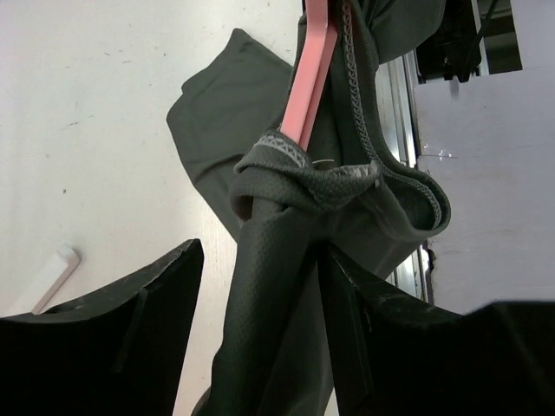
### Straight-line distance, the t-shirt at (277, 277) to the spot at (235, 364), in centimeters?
2.9

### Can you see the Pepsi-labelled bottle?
nope

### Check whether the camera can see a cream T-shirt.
nope

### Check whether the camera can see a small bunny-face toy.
nope

